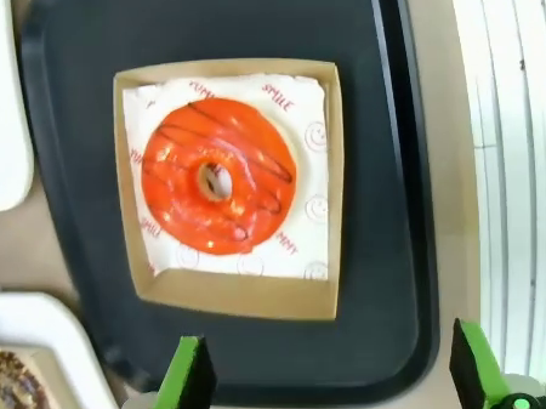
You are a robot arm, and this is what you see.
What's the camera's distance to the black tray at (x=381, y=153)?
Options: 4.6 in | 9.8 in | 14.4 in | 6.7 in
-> 9.8 in
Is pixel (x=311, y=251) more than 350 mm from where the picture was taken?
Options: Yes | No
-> No
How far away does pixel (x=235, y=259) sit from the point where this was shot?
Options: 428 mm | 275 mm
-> 275 mm
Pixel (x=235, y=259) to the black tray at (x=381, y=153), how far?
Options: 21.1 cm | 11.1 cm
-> 11.1 cm
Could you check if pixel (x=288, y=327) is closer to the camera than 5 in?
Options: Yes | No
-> No
